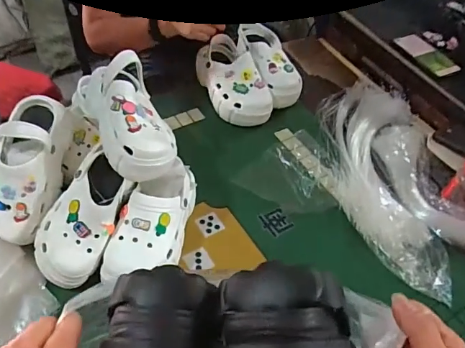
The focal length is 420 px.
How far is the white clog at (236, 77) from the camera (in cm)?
98.8
